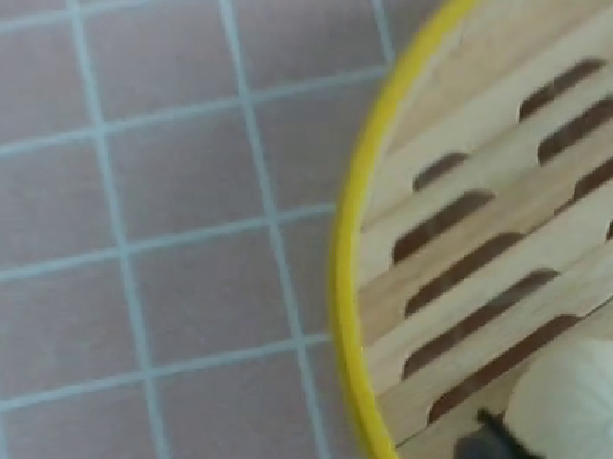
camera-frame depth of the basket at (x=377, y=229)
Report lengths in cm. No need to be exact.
36 cm.
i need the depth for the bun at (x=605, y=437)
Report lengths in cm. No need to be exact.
33 cm.
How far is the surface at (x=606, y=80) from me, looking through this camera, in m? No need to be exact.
0.36 m.
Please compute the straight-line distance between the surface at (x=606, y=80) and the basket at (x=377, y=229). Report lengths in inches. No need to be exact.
3 in.
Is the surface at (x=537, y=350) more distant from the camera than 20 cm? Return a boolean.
True
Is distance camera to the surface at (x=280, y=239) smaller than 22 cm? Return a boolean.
False
